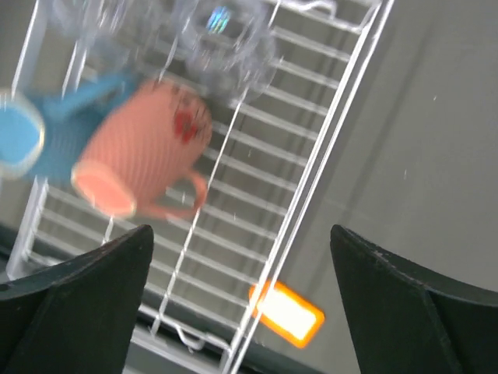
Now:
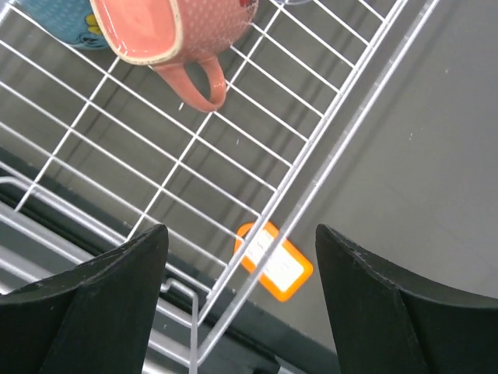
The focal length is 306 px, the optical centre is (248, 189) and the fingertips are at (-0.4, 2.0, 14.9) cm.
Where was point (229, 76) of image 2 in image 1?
[208, 178]
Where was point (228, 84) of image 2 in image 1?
[208, 185]
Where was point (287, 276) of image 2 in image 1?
[301, 326]
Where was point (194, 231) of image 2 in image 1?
[211, 303]
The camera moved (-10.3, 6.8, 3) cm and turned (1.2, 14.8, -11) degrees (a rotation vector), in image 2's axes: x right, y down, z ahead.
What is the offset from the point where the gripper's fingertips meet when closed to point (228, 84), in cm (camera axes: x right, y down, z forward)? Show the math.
Match in image 1: (208, 185)
Lens distortion: small
With the camera's turn undone = (208, 185) rotated by (-1.2, -14.8, 11) degrees = (124, 175)
Parallax in x = 124 - 228 = -104 px
Pixels from centre = 124 - 248 = -124 px
Depth = (focal length * move right - pixels from centre * move ahead) / parallax = (306 * (-10.3) - (-124) * 3) / (-104) = (-3151.8 - (-372)) / (-104) = -2779.8 / (-104) = 26.7 cm
Right of the camera = (x - centre x) * depth / focal length = (228 - 248) * 26.7 / 306 = -1.7 cm
Down from the camera = (y - centre y) * depth / focal length = (84 - 189) * 26.7 / 306 = -9.2 cm
Offset = (right, down, depth) - fingertips = (-1.7, -9.2, 26.7) - (-0.4, 2.0, 14.9) = (-1.3, -11.2, 11.8) cm
Between the fingers? no
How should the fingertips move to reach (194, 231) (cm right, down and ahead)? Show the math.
Match in image 1: (211, 303)
Lens distortion: small
With the camera's turn undone = (211, 303) rotated by (-1.2, -14.8, 11) degrees = (102, 302)
Parallax in x = 102 - 194 = -92 px
Pixels from centre = 102 - 248 = -146 px
Depth = (focal length * move right - pixels from centre * move ahead) / parallax = (306 * (-10.3) - (-146) * 3) / (-92) = (-3151.8 - (-438)) / (-92) = -2713.8 / (-92) = 29.5 cm
Right of the camera = (x - centre x) * depth / focal length = (194 - 248) * 29.5 / 306 = -5.2 cm
Down from the camera = (y - centre y) * depth / focal length = (231 - 189) * 29.5 / 306 = 4.0 cm
Offset = (right, down, depth) - fingertips = (-5.2, 4.0, 29.5) - (-0.4, 2.0, 14.9) = (-4.8, 2.0, 14.6) cm
Between the fingers? no
